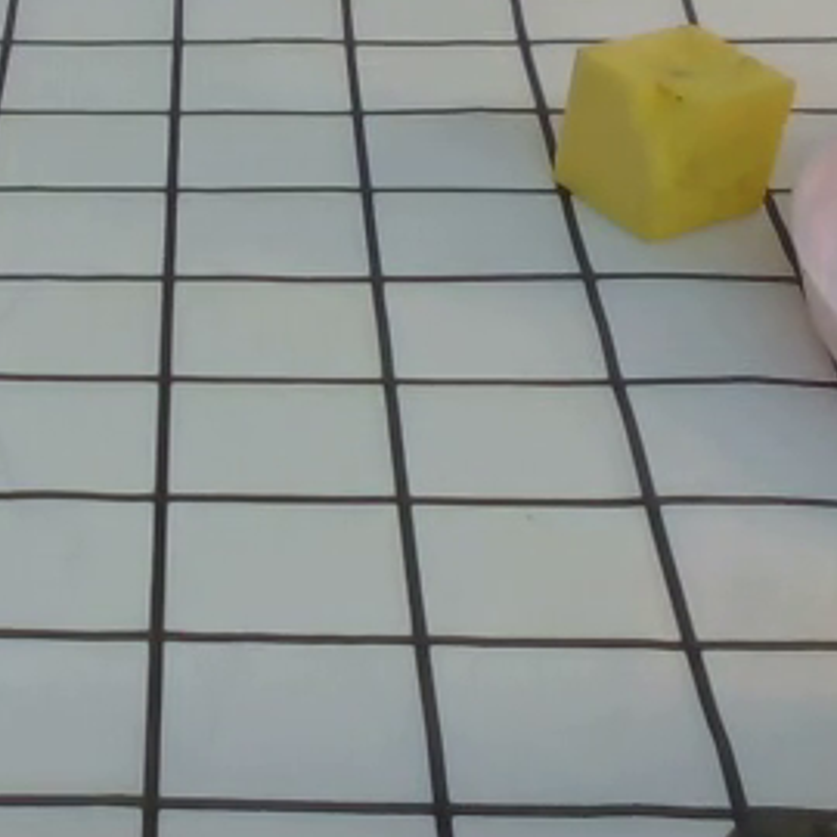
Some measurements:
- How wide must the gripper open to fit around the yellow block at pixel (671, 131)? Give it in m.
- Approximately 0.060 meters.
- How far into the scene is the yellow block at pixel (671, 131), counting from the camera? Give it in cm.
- Approximately 50.0 centimeters.
